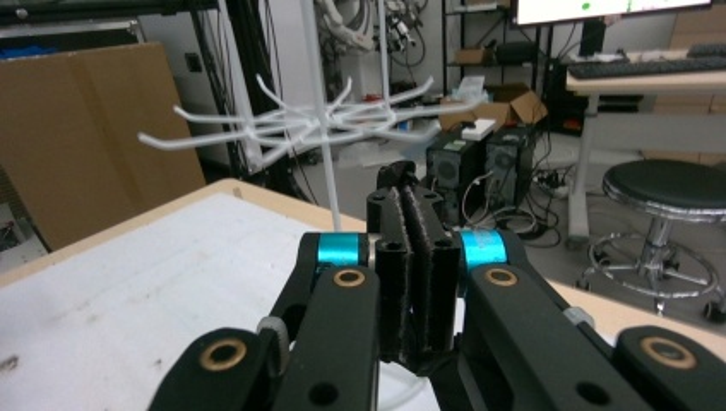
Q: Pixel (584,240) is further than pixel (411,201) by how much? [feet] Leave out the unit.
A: 4.2
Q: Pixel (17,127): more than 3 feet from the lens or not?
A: Yes
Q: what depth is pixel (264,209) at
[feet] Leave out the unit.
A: 2.0
